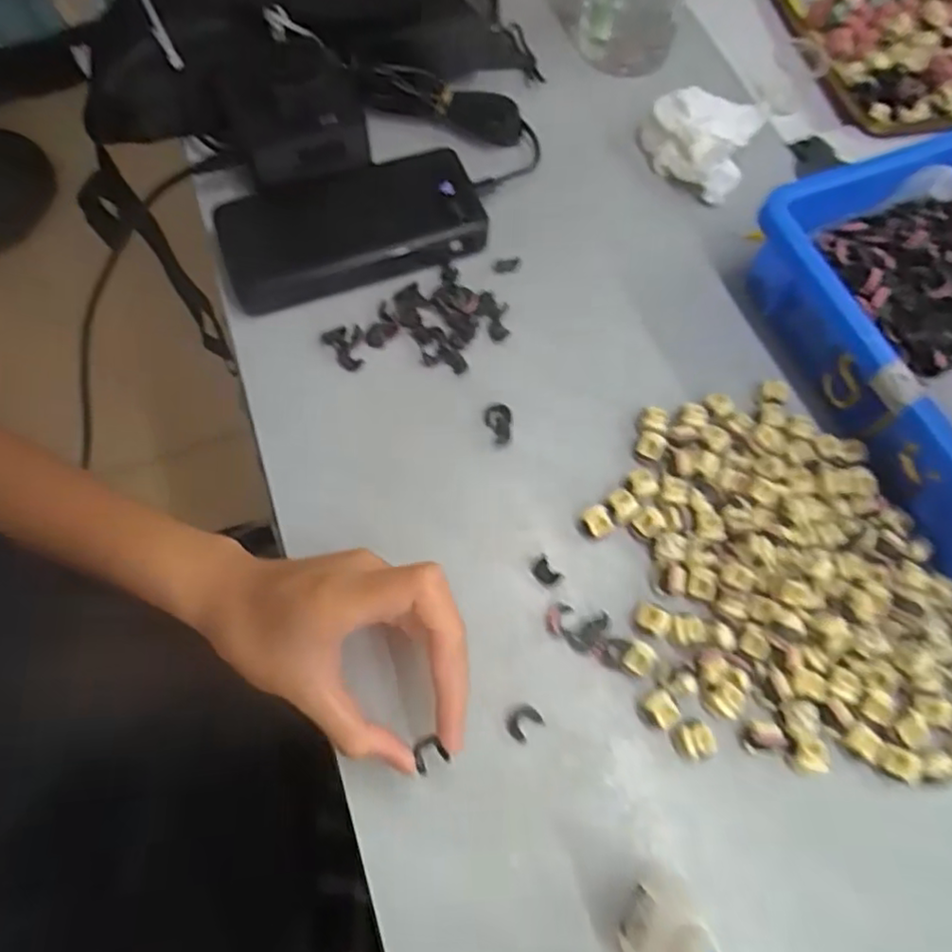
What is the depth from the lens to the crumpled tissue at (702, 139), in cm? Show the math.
Opposite edges: (638, 128), (741, 173)
True size across the view: about 7.6 cm
Size in pixels = sqrt((741 - 638)^2 + (173 - 128)^2) = 112 px
Focal length: about 640 px
Distance = focal length * true size / size in pixels = 640 * 7.6 / 112 = 43.4 cm
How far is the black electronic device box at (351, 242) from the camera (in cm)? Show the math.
Opposite edges: (223, 264), (476, 192)
True size across the view: about 16.3 cm
Size in pixels = sqrt((476 - 223)^2 + (264 - 192)^2) = 263 px
Distance = focal length * true size / size in pixels = 640 * 16.3 / 263 = 39.7 cm
